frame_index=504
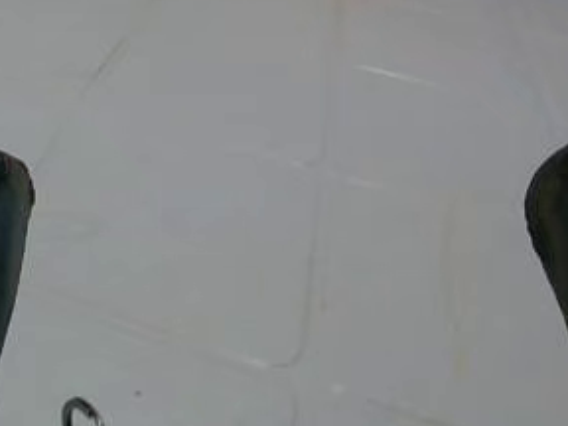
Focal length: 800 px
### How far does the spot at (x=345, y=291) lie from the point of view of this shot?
Somewhere near 0.279 metres.

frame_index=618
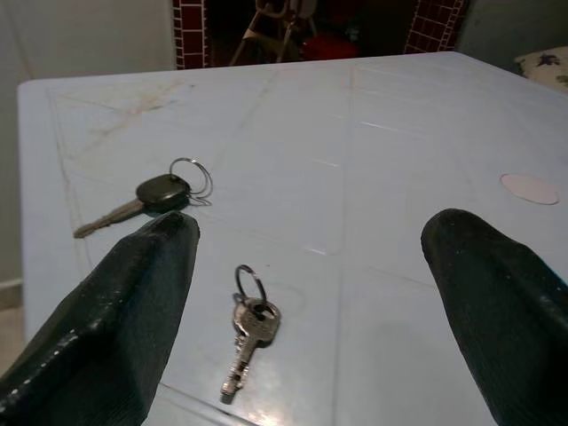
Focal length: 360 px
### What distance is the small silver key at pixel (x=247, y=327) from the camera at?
The small silver key at pixel (x=247, y=327) sits about 0.179 metres away.

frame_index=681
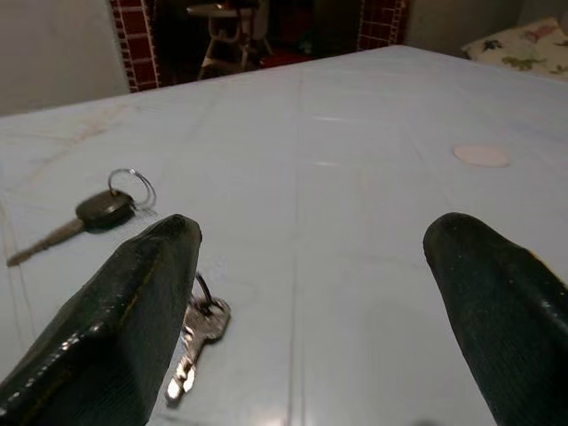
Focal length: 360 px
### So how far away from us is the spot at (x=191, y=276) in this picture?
Close to 0.099 metres.

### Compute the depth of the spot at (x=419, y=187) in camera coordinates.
That's 0.279 metres.

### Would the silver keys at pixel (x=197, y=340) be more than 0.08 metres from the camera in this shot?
Yes

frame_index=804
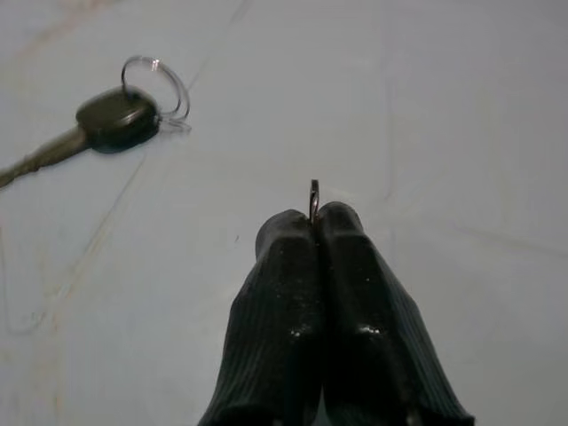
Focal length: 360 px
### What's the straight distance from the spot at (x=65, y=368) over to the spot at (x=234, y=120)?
roughly 0.120 metres

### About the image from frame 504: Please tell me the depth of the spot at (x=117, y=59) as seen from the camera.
Close to 0.390 metres.

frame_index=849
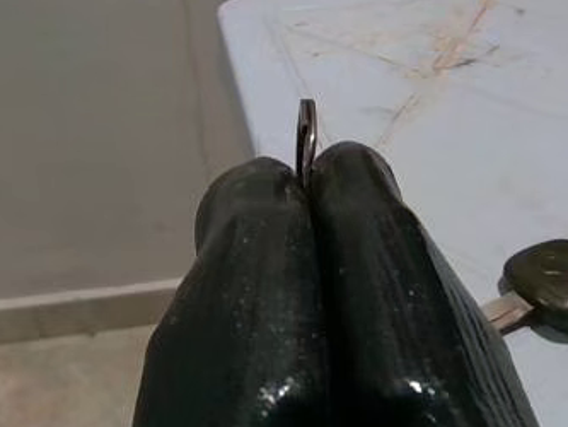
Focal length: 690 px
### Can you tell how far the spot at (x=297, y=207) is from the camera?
Maybe 0.079 metres.

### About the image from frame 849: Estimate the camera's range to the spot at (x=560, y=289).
Around 0.228 metres.

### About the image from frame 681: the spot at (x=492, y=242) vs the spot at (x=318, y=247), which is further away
I think the spot at (x=318, y=247).

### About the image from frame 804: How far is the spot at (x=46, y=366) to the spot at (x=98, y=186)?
I get 0.068 metres.

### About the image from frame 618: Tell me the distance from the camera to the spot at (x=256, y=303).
Roughly 0.189 metres.

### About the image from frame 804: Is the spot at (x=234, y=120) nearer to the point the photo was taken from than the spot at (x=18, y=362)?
No

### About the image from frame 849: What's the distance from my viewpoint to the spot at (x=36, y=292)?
About 1.067 metres from the camera.

